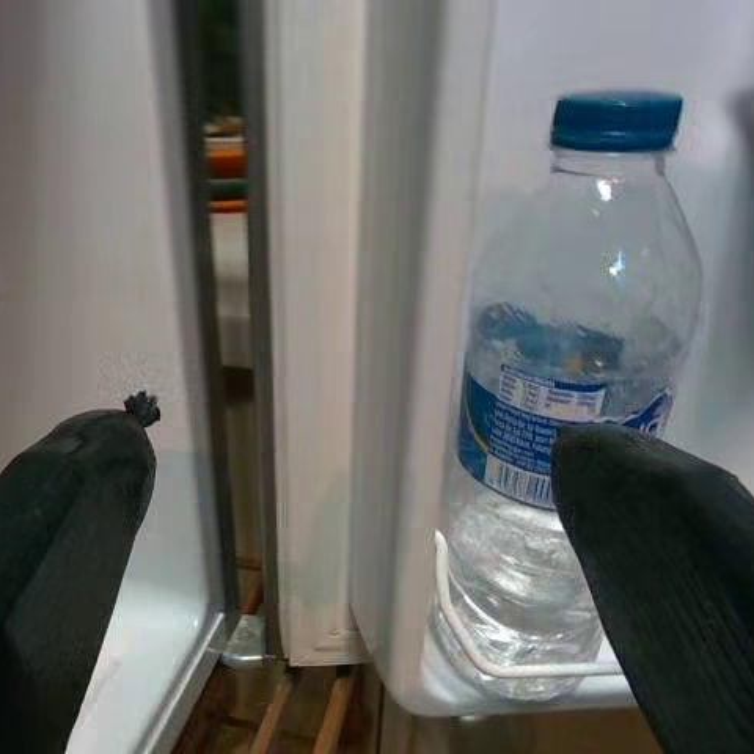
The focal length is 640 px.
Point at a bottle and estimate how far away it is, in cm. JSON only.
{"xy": [586, 286], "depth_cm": 16.8}
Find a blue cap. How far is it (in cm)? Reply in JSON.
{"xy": [592, 121], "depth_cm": 15.7}
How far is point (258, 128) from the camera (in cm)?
20.0
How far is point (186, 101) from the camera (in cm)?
22.7
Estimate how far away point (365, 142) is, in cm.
20.1
